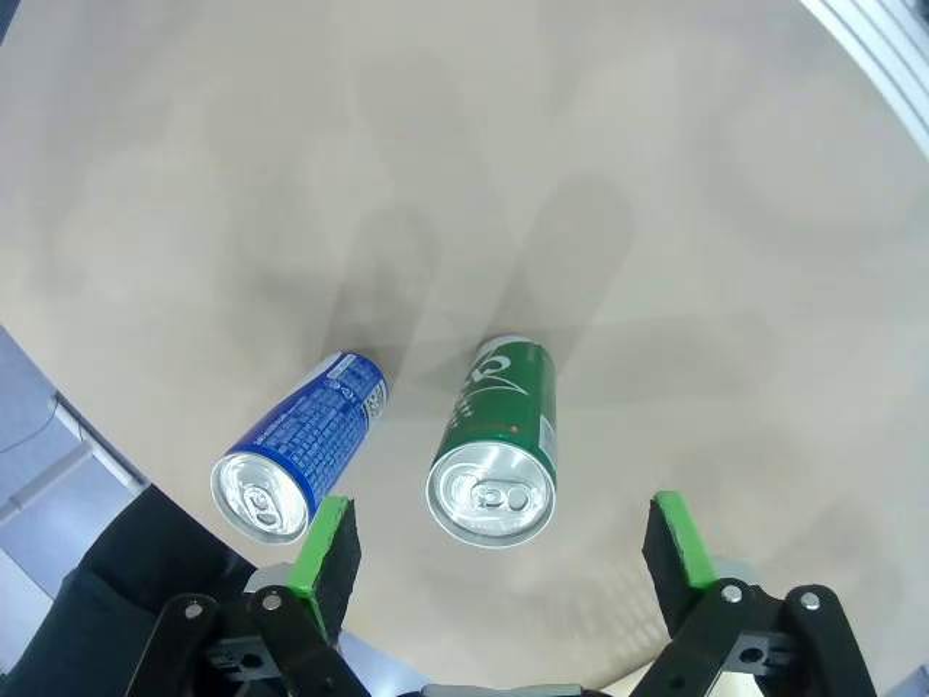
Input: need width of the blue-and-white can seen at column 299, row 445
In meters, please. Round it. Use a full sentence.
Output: The blue-and-white can seen at column 299, row 445 is approximately 0.05 m in width.
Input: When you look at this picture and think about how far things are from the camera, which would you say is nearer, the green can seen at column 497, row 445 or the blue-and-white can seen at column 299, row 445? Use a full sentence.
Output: Checking the green can seen at column 497, row 445 against the blue-and-white can seen at column 299, row 445, the one with less depth is the green can.
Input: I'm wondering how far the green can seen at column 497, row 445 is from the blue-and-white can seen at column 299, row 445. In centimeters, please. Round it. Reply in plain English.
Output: Straight-line distance, the blue-and-white can seen at column 299, row 445 to the green can seen at column 497, row 445: 10 cm.
